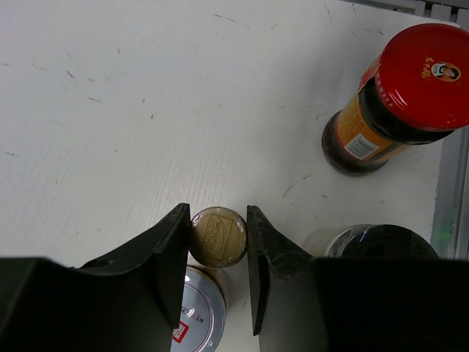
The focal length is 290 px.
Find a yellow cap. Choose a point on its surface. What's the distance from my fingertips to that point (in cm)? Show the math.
Where the fingertips would meet: at (218, 211), depth ≈ 14.9 cm
Yellow cap: at (217, 243), depth ≈ 12.9 cm
Forward = object depth - fingertip depth = 12.9 - 14.9 = -2.0 cm
Right of the fingertips ≈ 0.0 cm
Down from the fingertips ≈ 1.2 cm
Distance = sqrt(forward^2 + right^2 + down^2) = sqrt((-2.0)^2 + 0.0^2 + 1.2^2) = 2.3 cm
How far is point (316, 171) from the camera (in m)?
0.289
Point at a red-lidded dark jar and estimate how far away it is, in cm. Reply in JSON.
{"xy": [411, 100], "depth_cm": 15.8}
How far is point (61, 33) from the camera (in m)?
0.333
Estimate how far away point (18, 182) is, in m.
0.298
